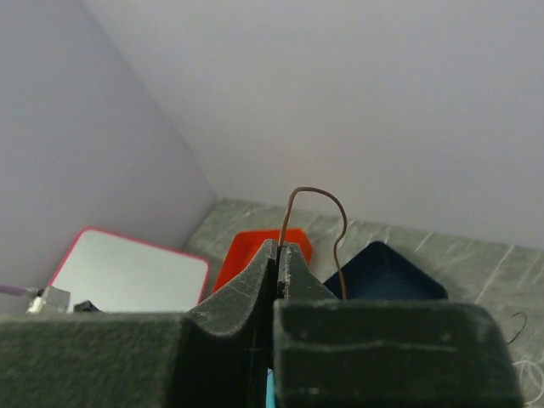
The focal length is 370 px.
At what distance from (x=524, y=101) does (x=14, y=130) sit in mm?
872

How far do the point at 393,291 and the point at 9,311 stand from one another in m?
0.754

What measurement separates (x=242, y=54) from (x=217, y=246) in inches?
19.79

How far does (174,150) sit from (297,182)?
36.7 centimetres

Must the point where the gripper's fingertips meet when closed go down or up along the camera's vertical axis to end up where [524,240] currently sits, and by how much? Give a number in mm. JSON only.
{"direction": "down", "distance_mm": 50}

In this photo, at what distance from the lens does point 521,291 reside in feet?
1.956

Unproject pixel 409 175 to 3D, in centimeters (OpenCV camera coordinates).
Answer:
(25.9, -5.4, 67.9)

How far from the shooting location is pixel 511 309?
585 mm

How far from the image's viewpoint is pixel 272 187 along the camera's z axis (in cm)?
96.2

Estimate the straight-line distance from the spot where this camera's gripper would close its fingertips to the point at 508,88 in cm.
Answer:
47.8

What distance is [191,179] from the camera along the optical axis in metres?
1.079

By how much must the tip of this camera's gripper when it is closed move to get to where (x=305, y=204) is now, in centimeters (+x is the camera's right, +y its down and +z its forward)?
(8.2, -1.7, 78.4)

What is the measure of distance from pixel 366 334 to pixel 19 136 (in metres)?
0.875

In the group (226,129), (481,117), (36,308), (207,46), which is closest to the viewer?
(36,308)

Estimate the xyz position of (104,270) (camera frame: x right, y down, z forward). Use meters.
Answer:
(-0.356, 0.143, 0.813)

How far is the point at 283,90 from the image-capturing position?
69.6 centimetres

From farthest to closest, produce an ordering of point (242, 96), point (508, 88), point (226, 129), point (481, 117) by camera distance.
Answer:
point (226, 129) → point (242, 96) → point (481, 117) → point (508, 88)

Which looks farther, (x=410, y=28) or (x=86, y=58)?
(x=86, y=58)

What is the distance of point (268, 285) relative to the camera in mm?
102

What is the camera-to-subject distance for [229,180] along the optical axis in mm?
1056

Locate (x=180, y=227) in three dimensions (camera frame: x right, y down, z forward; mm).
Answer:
(-256, 66, 1064)

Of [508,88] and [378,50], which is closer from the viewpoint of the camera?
[508,88]

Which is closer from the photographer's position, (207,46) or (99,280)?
(207,46)

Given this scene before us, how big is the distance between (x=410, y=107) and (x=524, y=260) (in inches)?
13.79

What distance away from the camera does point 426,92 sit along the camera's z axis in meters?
0.539

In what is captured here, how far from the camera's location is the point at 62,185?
0.812 meters

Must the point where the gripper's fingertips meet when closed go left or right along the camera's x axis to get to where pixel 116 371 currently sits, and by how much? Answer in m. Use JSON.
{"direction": "left", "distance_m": 0.018}
